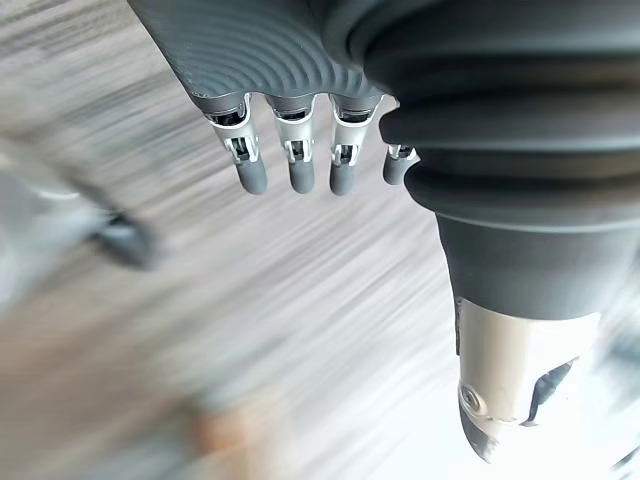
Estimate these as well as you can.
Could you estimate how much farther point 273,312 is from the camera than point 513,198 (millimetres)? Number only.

577

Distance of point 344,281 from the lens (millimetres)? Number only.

688

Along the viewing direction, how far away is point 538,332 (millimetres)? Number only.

77

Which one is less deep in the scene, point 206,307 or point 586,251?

point 586,251

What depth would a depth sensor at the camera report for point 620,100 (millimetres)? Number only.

47

